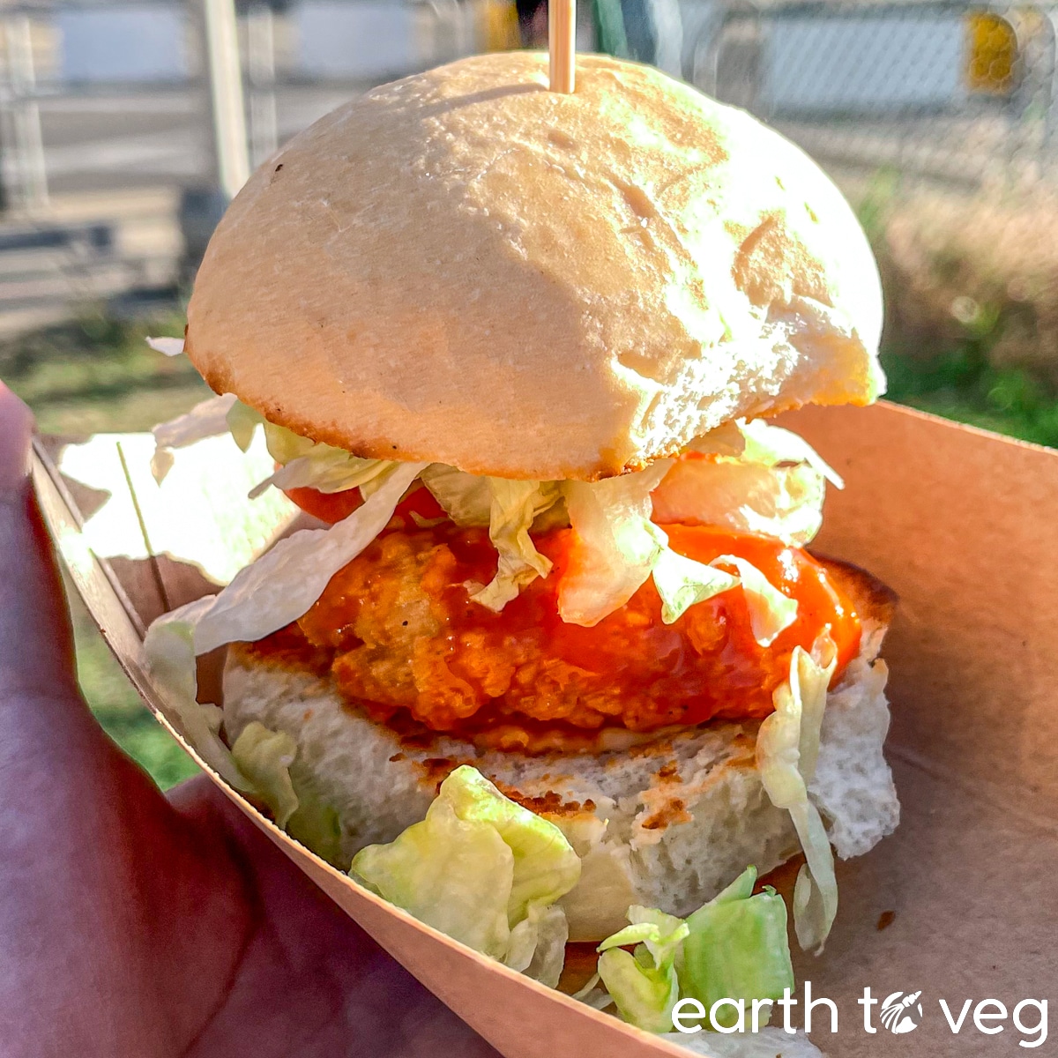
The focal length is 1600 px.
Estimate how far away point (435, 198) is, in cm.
20.1
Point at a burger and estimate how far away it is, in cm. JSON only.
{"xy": [547, 491], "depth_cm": 21.9}
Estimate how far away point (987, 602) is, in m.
0.248
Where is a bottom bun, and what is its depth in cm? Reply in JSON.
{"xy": [594, 800], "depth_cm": 21.2}
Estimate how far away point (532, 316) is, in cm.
19.5
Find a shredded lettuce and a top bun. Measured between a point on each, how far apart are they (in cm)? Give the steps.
Shredded lettuce: at (794, 776), depth ≈ 21.3 cm
Top bun: at (535, 274), depth ≈ 19.5 cm
Offset across the image ≈ 7.2 cm
Depth offset = 21.3 - 19.5 = 1.8 cm
Total distance = sqrt(offset across the image^2 + depth offset^2) = sqrt(7.2^2 + 1.8^2) = 7.4 cm
